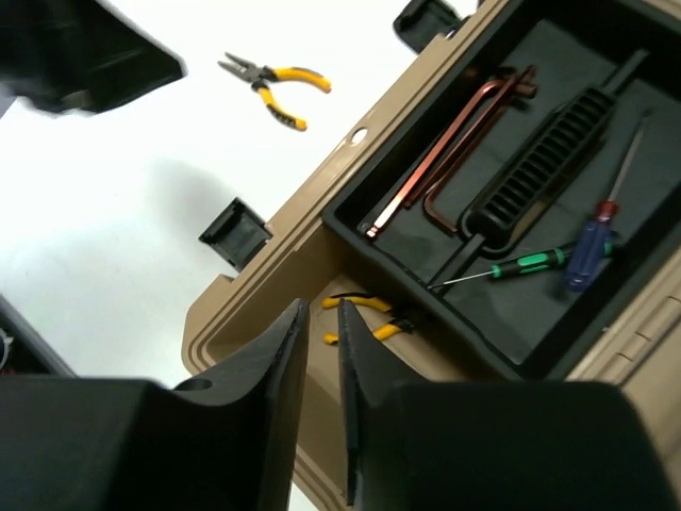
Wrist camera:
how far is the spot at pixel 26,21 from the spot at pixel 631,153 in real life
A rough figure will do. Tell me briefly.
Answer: About 16in.
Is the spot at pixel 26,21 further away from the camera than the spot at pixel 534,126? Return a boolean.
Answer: False
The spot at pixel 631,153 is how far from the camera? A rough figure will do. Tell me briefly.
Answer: 13in or so.
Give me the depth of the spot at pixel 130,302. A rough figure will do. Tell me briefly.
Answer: It's 21in away.
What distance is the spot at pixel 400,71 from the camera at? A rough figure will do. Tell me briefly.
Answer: Depth: 20in.
